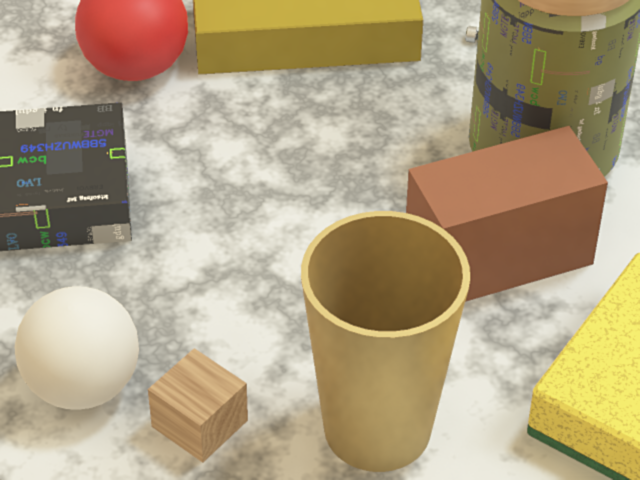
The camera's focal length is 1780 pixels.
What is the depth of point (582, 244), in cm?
88.4
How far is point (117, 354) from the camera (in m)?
0.81
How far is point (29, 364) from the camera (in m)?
0.80
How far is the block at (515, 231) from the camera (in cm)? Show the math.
Actual span ≈ 7.2 cm
Opposite edges: (492, 146), (530, 282)
Span in the image = √((530 - 492)² + (282 - 146)²) = 141 px
Depth = focal length × actual span / span in the image = 1780 × 7.2 / 141 = 90.9 cm
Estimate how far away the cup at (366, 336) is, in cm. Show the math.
Actual span ≈ 6.5 cm
Opposite edges: (308, 322), (450, 358)
Span in the image = √((450 - 308)² + (358 - 322)²) = 146 px
Depth = focal length × actual span / span in the image = 1780 × 6.5 / 146 = 79.2 cm
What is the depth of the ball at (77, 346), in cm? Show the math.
Actual span ≈ 5.5 cm
Opposite edges: (21, 375), (131, 320)
Span in the image = √((131 - 21)² + (375 - 320)²) = 123 px
Depth = focal length × actual span / span in the image = 1780 × 5.5 / 123 = 79.6 cm
